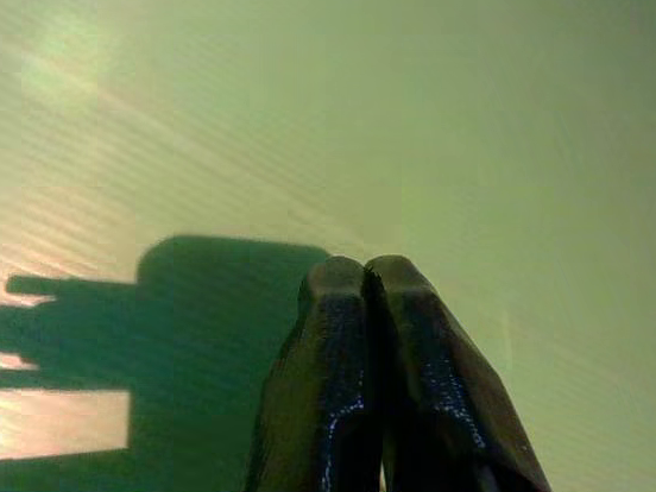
the surface at (404, 238) further from lens than the surface at (87, 99)
Yes or no?
yes
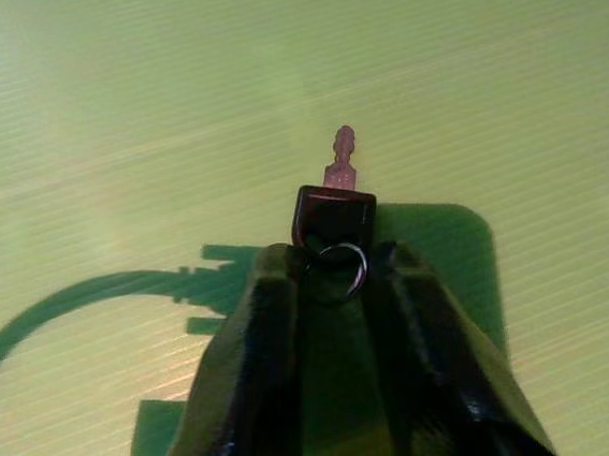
the surface at (76, 396) further from lens than the surface at (89, 103)
Yes or no?
no
